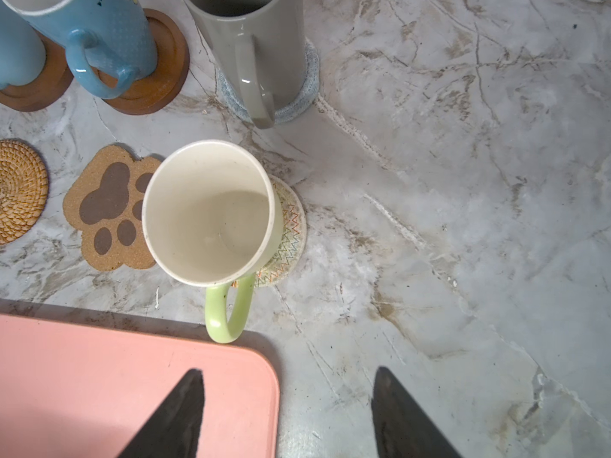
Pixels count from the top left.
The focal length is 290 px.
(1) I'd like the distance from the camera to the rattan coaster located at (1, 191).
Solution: 11.3 inches.
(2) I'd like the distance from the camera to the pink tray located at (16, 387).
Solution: 10.6 inches.
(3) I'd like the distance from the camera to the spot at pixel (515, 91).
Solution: 10.9 inches.
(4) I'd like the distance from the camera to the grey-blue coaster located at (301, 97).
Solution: 11.0 inches.
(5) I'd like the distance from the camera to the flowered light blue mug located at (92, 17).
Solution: 7.9 inches.
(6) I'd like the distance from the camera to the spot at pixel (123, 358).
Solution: 10.5 inches.
